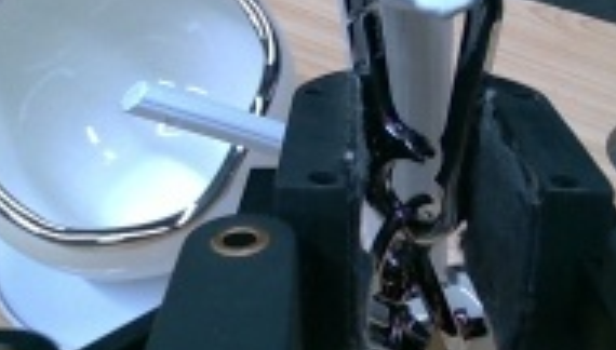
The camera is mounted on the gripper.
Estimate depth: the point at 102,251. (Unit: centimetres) About 25cm from the camera.
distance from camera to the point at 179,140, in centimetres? Somewhere near 32cm.
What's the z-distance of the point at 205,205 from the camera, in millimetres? 243mm, roughly.
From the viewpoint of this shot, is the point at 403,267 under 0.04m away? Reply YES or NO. NO
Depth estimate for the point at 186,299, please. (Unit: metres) Looks like 0.06m.
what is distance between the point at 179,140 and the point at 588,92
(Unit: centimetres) Just about 20cm.
